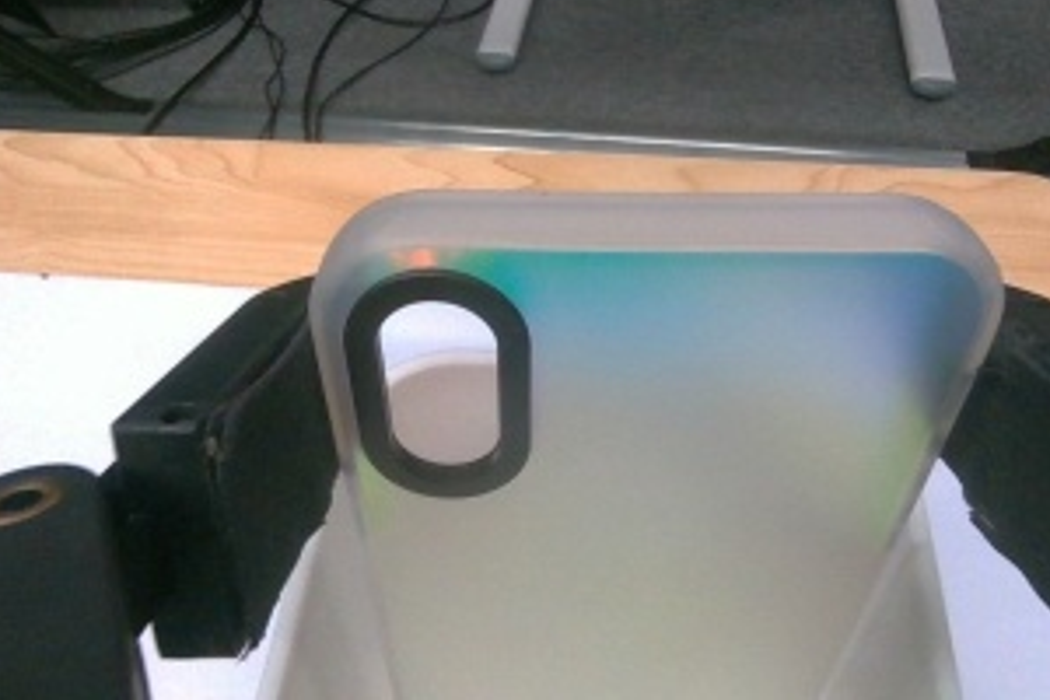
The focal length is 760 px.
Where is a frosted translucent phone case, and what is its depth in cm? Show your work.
Location: (638, 558)
Opposite edges: (342, 445), (937, 450)
Span in the image = √((937 − 342)² + (450 − 445)²) = 595 px
Real span ≈ 6.2 cm
Depth = focal length × real span / span in the image = 760 × 6.2 / 595 = 7.9 cm
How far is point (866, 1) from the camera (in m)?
1.45
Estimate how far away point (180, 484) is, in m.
0.07
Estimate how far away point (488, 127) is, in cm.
127.4
